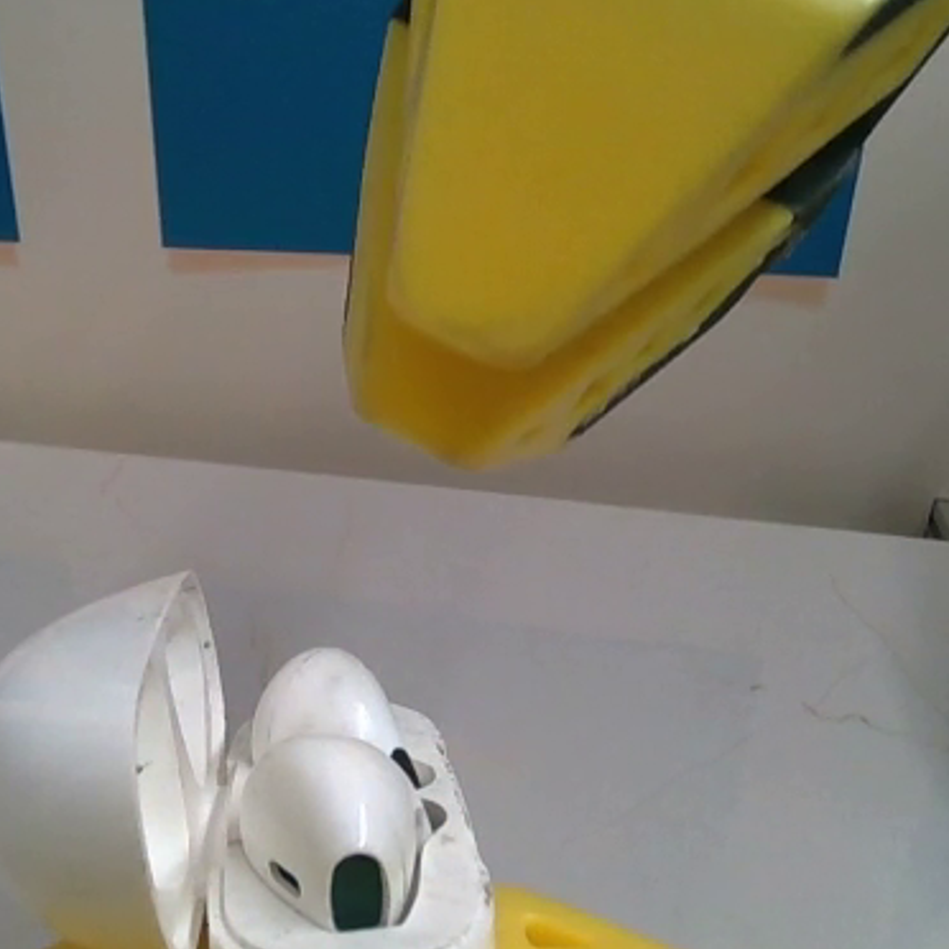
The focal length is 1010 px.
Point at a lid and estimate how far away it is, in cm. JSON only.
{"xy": [95, 730], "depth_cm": 6.5}
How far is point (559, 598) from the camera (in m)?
0.49
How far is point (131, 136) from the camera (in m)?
0.65
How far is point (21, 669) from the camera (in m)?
0.07
